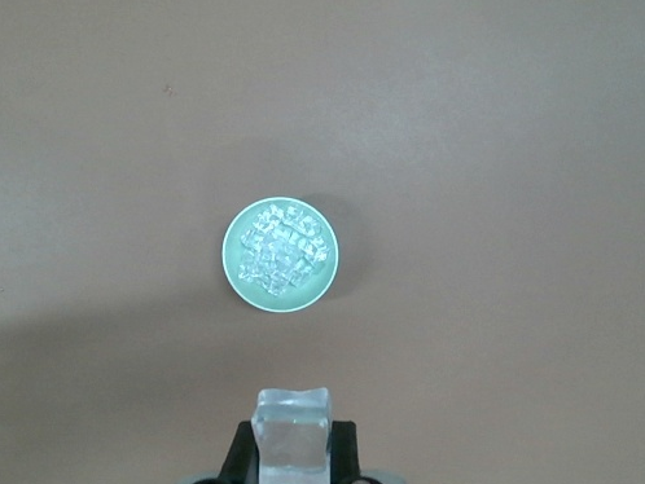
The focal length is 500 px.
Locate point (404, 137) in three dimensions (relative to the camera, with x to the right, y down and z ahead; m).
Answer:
(0.100, -0.126, 0.614)

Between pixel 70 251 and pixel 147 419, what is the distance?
0.24 m

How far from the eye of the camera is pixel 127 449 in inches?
26.04

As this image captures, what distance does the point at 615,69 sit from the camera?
60.0 cm

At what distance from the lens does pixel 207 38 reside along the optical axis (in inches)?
23.89

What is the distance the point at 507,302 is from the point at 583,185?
17.1 cm

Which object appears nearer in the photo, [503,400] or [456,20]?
[456,20]

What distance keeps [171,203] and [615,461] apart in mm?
676

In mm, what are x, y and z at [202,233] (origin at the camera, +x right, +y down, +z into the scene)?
(-150, -10, 631)

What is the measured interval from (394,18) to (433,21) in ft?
0.15

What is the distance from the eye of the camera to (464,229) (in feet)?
2.04

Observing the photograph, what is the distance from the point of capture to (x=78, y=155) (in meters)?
0.62

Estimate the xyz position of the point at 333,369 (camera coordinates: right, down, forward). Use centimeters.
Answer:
(1.4, 16.6, 64.4)

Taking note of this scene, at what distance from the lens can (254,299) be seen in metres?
0.60

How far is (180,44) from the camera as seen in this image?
1.995 feet

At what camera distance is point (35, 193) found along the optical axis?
0.63m

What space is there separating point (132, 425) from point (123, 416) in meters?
0.02

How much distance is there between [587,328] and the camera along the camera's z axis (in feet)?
2.08

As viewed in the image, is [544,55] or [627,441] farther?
[627,441]

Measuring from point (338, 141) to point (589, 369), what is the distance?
1.436 feet
